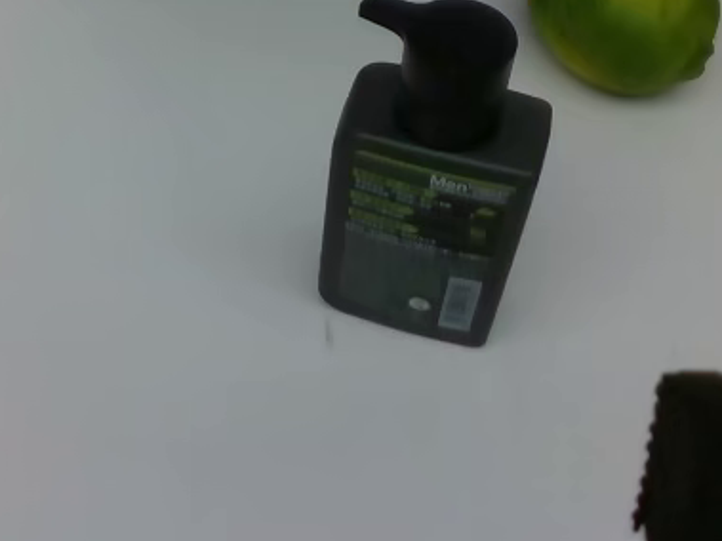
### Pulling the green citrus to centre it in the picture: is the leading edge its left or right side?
left

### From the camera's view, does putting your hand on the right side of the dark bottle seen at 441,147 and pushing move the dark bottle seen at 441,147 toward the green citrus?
no

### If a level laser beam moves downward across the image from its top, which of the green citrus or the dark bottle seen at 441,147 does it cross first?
the green citrus

